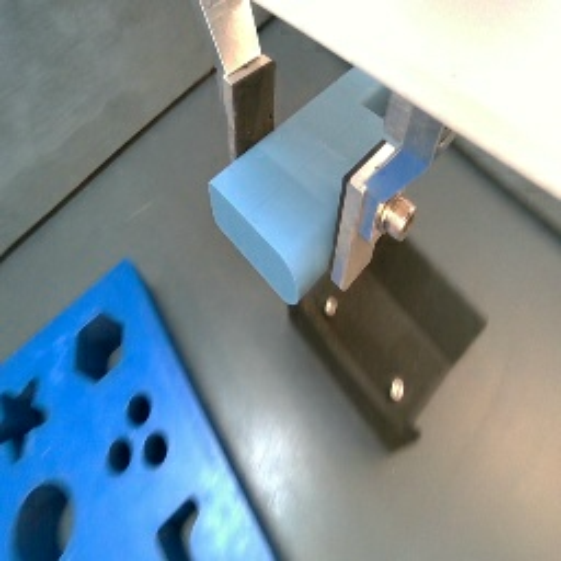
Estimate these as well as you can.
### Please tell me the depth of the spot at [542, 290] as seen from the camera.
[1] 63 mm
[2] 139 mm
[3] 306 mm
[4] 29 mm
3

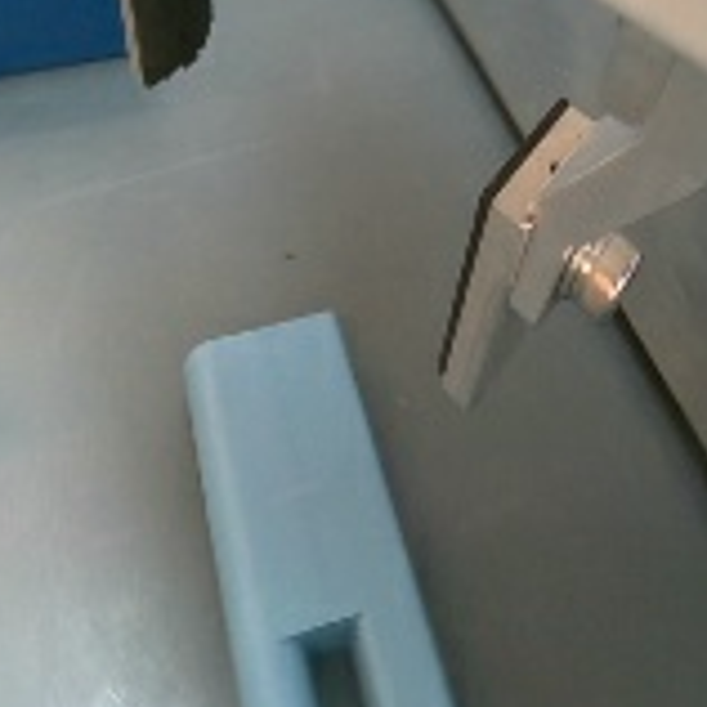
### Please tell me the depth of the spot at [225, 261] as seen from the camera.
[1] 124 mm
[2] 261 mm
2

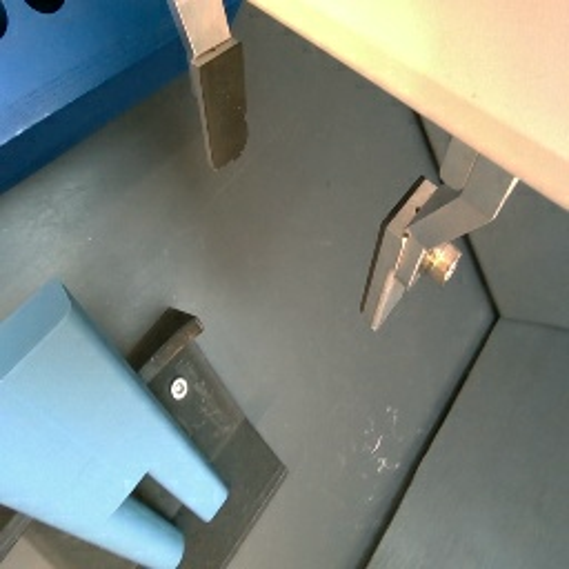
### Please tell me the depth of the spot at [354, 494] as seen from the camera.
[1] 592 mm
[2] 290 mm
[3] 142 mm
2

